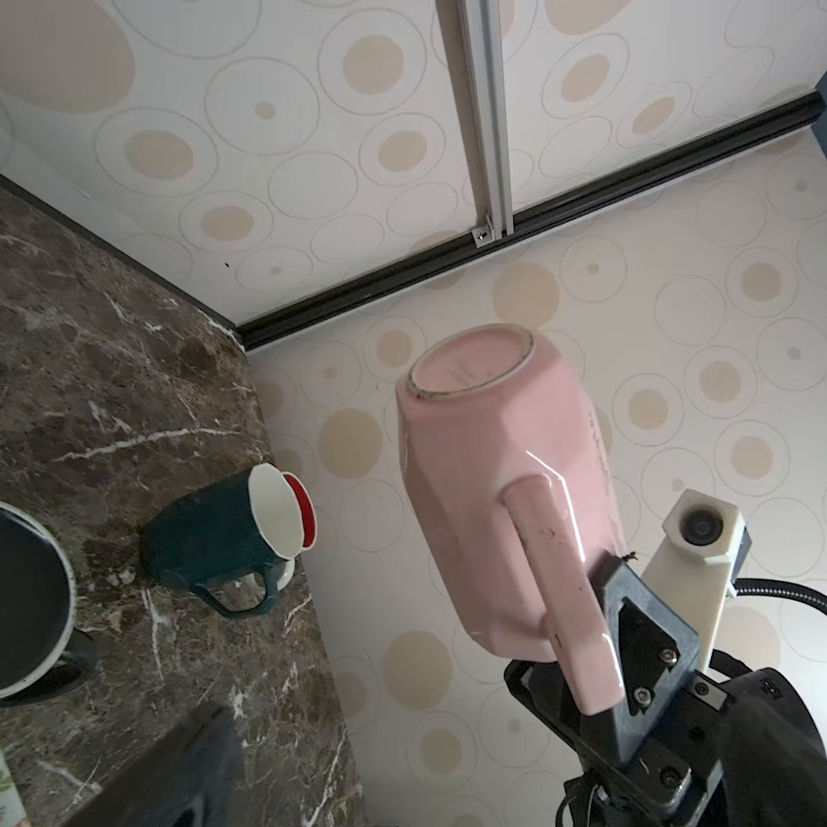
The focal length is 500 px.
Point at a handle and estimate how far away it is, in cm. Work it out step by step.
Position in the image: (583, 645)
Edges: (525, 477), (606, 709)
Size in the image = sqrt((606 - 525)^2 + (709 - 477)^2) = 246 px
Physical size: about 7.4 cm
Depth = focal length * physical size / size in the image = 500 * 7.4 / 246 = 15.0 cm
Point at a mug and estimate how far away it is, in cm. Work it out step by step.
Position in the image: (233, 528)
Edges: (179, 499), (283, 564)
Size in the image = sqrt((283 - 179)^2 + (564 - 499)^2) = 123 px
Physical size: about 10.2 cm
Depth = focal length * physical size / size in the image = 500 * 10.2 / 123 = 41.5 cm
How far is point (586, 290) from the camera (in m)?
0.769
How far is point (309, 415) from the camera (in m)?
0.793
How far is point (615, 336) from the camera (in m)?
0.755
